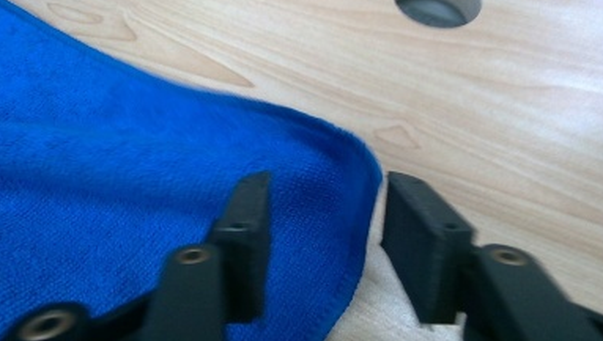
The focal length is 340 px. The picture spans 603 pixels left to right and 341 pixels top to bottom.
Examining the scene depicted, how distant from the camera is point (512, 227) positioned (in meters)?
0.140

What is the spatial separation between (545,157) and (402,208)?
10.7 centimetres

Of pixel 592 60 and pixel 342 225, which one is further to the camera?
pixel 592 60

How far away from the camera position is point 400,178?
3.86 inches

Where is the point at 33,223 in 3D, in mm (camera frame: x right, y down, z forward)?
(-103, 21, 129)

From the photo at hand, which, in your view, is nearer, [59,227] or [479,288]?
[479,288]

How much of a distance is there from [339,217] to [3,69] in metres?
0.182

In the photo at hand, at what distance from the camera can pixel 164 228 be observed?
0.404 ft

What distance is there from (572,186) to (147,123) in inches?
7.55

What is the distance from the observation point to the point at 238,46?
181 millimetres

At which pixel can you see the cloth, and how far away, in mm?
(107,170), 127 mm

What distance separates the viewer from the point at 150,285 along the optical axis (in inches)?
4.32

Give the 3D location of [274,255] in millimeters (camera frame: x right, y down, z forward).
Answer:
(-9, 29, 115)

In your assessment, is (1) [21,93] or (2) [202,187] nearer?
(2) [202,187]

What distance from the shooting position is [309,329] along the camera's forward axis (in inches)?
4.52

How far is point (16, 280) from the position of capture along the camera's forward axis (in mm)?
111

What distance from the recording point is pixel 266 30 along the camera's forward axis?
186 millimetres

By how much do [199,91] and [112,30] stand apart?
0.222 ft
